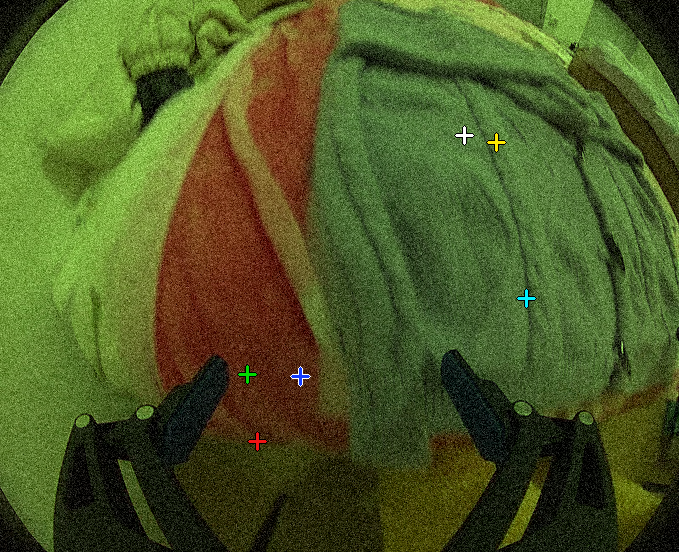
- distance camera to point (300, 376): 13.5 cm.
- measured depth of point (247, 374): 13.8 cm.
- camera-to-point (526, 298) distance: 13.3 cm.
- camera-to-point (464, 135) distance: 16.8 cm.
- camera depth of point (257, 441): 15.3 cm.
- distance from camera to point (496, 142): 16.7 cm.
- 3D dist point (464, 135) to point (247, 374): 23.4 cm.
